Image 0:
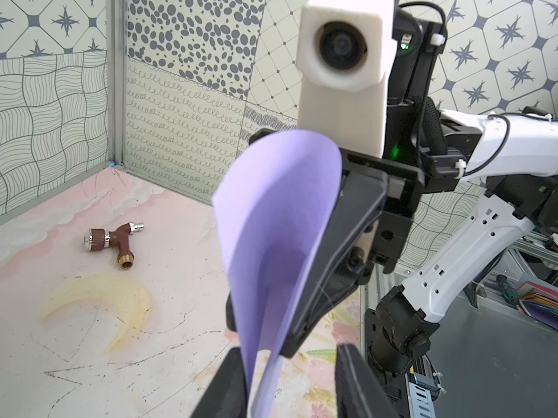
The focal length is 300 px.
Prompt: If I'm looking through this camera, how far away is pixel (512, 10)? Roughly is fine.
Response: 52 cm

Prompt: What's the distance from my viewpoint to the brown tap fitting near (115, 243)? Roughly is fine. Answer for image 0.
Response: 60 cm

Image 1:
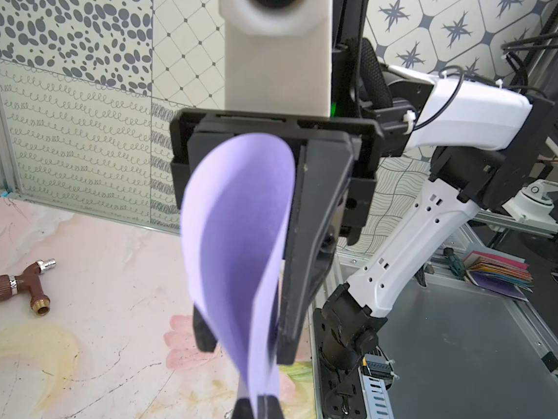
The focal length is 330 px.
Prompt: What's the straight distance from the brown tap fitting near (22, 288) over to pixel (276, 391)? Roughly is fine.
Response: 61 cm

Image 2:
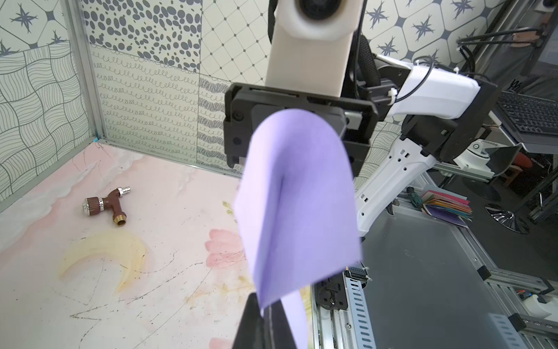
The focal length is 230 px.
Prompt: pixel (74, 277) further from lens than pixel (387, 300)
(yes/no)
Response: no

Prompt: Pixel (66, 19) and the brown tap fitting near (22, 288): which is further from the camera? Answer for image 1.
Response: pixel (66, 19)

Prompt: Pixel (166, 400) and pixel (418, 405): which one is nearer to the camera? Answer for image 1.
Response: pixel (166, 400)

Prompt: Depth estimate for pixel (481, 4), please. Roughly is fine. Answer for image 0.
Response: 52 cm

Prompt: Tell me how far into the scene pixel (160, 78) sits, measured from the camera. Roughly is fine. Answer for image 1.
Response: 65 cm

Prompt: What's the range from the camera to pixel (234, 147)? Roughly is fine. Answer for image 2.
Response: 17 cm

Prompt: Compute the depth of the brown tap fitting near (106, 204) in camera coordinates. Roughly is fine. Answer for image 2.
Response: 53 cm

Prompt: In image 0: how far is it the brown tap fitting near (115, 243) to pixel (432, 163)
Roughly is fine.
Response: 58 cm

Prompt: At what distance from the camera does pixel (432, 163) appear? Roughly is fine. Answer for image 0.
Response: 23 cm

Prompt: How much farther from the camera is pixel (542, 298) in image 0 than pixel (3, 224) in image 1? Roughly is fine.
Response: 13 cm

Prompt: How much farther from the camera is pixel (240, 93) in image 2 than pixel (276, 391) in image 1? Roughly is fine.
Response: 5 cm

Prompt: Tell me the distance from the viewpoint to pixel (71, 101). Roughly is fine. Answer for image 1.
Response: 67 cm

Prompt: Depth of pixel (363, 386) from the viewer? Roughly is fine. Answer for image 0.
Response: 8 cm

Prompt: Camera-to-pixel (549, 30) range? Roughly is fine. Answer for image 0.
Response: 52 cm

